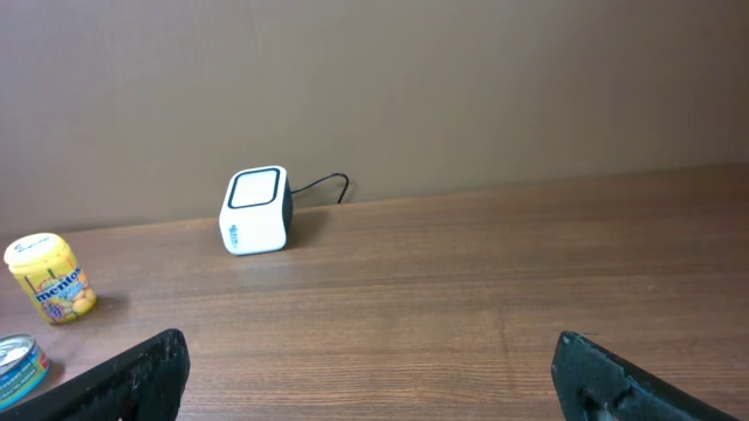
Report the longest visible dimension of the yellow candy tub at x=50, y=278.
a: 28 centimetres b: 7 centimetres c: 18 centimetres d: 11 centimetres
d

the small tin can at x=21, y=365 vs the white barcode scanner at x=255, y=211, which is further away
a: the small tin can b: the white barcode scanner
b

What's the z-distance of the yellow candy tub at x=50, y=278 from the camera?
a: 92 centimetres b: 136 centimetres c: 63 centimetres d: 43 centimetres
d

